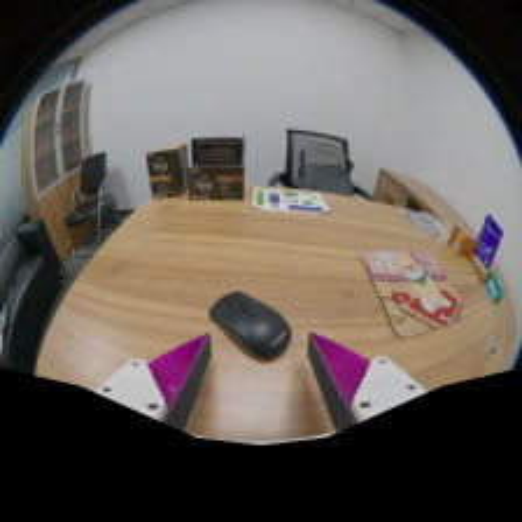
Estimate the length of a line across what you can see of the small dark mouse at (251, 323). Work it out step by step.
True size ≈ 5.5 cm
Opposite edges: (235, 340), (268, 307)
Size in the image = √((268 - 235)² + (340 - 307)²) = 47 px
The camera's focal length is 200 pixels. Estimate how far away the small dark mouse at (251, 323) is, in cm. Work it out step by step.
Depth = focal length × true size / size in the image = 200 × 5.5 / 47 = 23.4 cm
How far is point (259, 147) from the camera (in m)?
1.47
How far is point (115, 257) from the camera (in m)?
0.33
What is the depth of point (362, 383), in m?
0.08
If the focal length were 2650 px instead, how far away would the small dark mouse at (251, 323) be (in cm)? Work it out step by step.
Depth = focal length × true size / size in the image = 2650 × 5.5 / 47 = 310.1 cm
